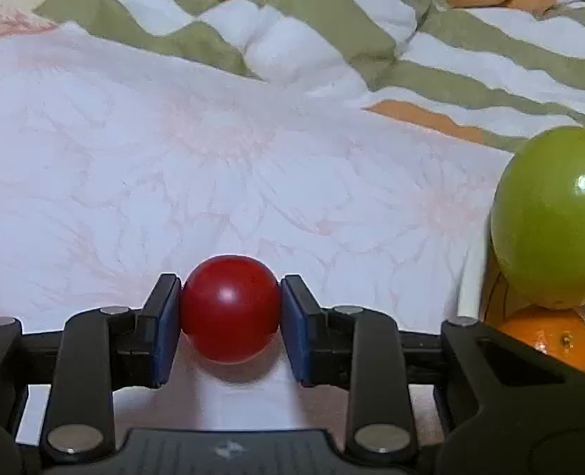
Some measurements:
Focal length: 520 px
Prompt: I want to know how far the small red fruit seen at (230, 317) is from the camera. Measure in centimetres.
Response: 13.3cm.

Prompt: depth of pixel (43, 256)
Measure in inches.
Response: 7.1in.

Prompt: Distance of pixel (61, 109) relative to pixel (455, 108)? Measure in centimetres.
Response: 40.8cm.

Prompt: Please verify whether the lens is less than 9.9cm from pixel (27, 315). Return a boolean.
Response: False

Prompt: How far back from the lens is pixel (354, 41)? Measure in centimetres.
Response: 50.7cm.

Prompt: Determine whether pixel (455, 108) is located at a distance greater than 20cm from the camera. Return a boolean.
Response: True

